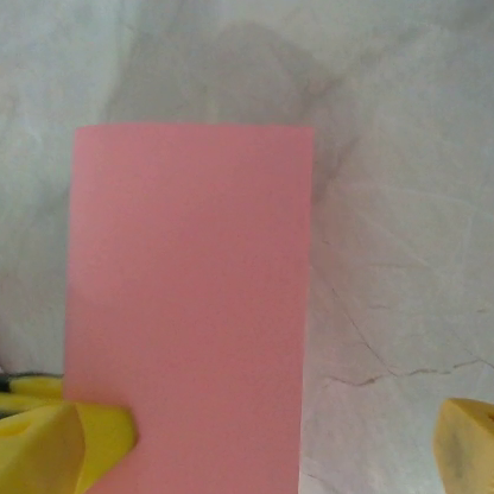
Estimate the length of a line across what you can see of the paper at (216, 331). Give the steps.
Physical size ≈ 9.2 cm
Edges: (65, 326), (304, 335)
Size in the image = sqrt((304 - 65)^2 + (335 - 326)^2) = 239 px
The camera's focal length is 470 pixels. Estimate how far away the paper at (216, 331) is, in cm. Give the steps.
Depth = focal length * physical size / size in the image = 470 * 9.2 / 239 = 18.1 cm
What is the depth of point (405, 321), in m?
0.179
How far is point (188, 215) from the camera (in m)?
0.172
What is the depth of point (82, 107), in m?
0.341
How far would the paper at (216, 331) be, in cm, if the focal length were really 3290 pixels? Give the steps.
Depth = focal length * physical size / size in the image = 3290 * 9.2 / 239 = 126.6 cm
